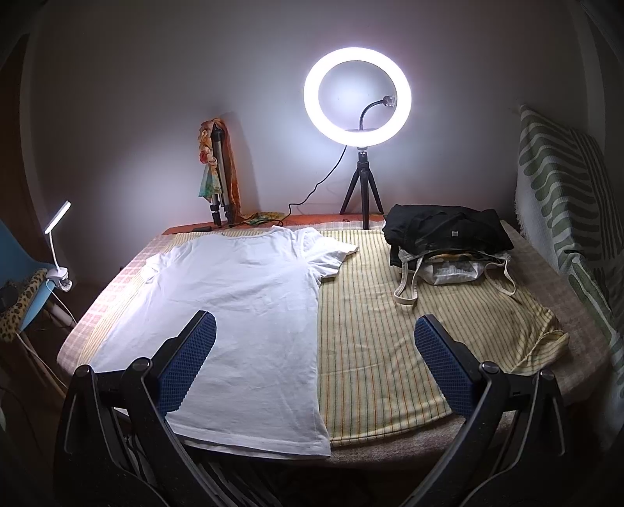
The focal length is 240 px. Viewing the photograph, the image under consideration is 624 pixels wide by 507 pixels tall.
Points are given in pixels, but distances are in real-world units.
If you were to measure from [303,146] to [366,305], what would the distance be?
1.527ft

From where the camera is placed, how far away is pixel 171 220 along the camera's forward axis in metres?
0.797

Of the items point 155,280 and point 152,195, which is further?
point 152,195

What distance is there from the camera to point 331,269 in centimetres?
46.4

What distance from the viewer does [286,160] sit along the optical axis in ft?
2.165

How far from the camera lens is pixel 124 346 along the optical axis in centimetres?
31.3

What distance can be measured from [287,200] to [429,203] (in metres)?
0.449

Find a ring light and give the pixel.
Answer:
(357, 97)

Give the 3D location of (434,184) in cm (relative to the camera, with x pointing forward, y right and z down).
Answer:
(65.7, 37.7, -18.9)

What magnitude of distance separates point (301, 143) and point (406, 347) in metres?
0.565

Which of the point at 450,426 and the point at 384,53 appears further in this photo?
the point at 384,53

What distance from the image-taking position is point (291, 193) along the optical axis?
714mm

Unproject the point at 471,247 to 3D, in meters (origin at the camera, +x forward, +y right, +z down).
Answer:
(0.401, 0.316, 0.004)

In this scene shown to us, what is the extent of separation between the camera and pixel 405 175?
0.655m

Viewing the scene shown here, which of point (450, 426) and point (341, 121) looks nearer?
point (450, 426)

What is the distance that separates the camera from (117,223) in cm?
83.2

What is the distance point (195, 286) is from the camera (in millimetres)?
459

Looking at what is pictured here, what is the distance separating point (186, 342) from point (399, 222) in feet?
1.513
